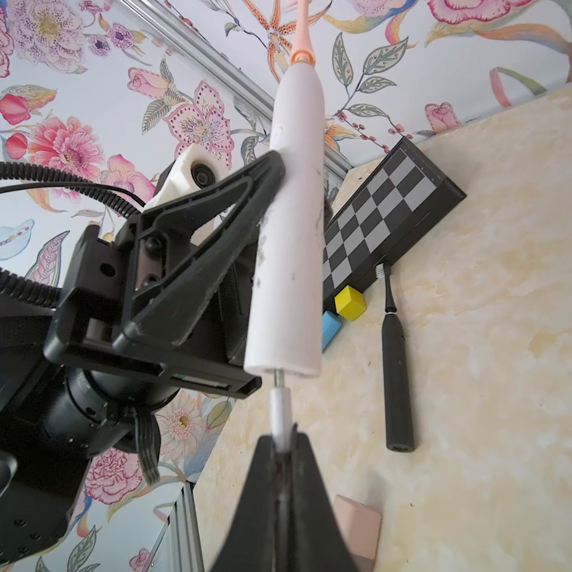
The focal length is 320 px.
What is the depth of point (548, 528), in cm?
19.7
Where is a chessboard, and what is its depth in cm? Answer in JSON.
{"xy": [405, 197], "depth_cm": 41.1}
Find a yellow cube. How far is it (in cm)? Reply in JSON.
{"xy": [348, 301], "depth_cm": 42.6}
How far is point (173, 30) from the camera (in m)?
0.60
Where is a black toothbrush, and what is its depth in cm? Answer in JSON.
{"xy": [399, 415], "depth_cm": 29.3}
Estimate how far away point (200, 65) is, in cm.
64.2
